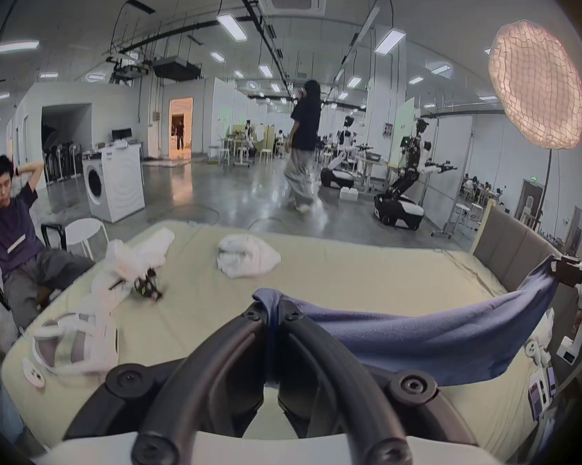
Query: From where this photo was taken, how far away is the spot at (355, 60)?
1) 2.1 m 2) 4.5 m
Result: 2
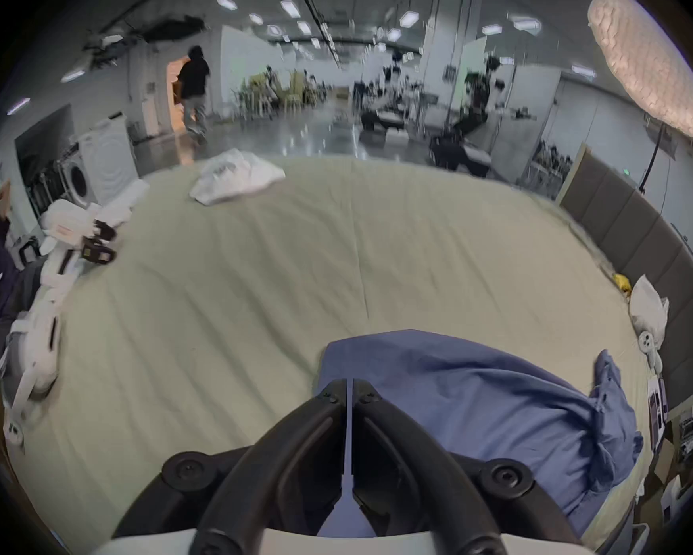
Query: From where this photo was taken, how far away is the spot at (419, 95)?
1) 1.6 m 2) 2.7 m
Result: 2
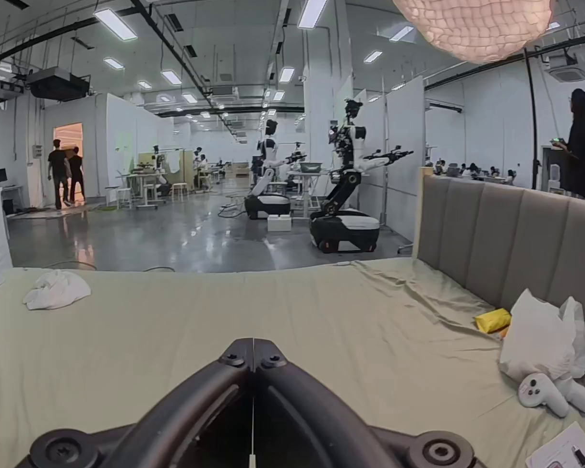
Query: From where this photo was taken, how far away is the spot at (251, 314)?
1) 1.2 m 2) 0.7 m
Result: 2
